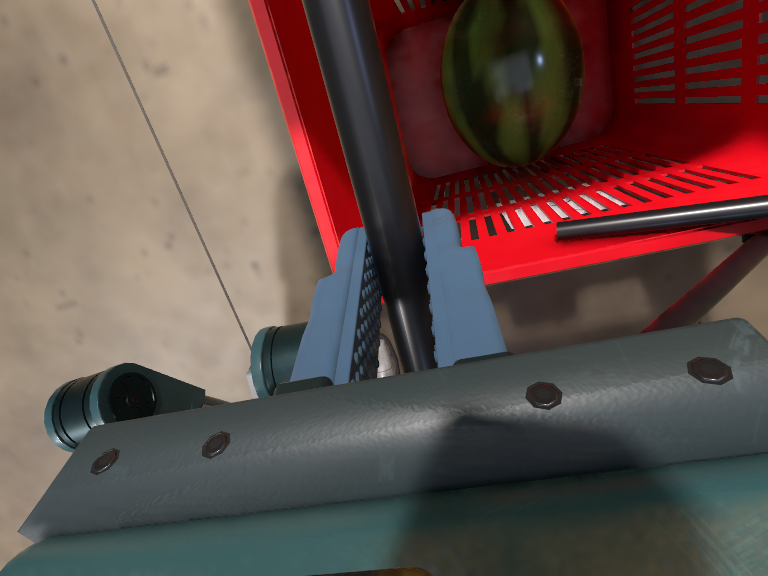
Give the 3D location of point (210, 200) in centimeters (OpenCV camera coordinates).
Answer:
(-35.8, -18.1, 86.2)

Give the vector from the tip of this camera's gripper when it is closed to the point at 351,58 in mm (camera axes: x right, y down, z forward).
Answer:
(-15, -45, -40)

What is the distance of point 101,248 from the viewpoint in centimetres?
92.6

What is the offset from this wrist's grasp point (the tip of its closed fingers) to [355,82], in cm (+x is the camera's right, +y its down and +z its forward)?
(-1.4, -3.9, -3.8)

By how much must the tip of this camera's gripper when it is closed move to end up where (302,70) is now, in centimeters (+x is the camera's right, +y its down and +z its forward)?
(-7.8, -17.4, 21.5)

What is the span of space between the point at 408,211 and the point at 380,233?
11 mm

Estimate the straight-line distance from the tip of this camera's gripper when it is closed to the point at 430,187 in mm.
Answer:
605

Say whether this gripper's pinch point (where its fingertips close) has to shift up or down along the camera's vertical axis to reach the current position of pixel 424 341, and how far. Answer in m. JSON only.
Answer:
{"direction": "down", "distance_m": 0.034}

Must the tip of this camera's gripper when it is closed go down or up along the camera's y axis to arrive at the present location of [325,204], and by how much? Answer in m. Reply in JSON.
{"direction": "up", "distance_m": 0.058}

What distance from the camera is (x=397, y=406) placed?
0.206ft

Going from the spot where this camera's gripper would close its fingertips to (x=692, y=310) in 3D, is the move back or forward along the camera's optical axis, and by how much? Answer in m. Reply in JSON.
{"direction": "forward", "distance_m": 0.116}

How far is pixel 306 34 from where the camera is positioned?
389 millimetres

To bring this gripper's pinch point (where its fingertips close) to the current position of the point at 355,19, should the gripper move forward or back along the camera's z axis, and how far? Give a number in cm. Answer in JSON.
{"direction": "back", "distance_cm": 4.2}

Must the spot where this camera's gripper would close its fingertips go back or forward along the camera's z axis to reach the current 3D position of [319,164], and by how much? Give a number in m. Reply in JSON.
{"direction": "forward", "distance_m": 0.218}

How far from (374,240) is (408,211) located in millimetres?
14

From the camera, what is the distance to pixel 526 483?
50 mm

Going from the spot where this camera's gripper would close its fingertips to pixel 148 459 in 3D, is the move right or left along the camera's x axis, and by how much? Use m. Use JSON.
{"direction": "left", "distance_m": 0.044}

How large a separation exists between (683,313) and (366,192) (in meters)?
0.244

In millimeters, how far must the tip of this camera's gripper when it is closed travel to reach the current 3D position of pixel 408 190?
28

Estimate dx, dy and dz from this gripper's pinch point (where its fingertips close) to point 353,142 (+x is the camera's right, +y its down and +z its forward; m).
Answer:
(-0.015, -0.025, -0.032)
